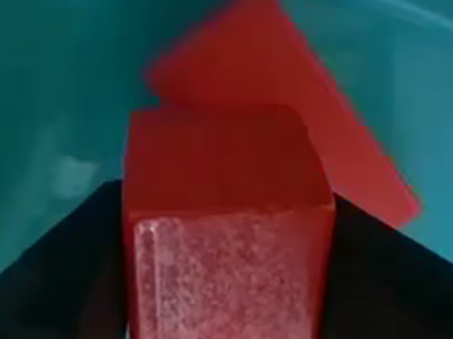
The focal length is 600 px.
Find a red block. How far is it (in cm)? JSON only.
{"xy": [226, 189], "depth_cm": 8.3}
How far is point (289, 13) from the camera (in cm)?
14.2
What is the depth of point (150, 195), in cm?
8.3
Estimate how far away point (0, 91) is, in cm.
14.5
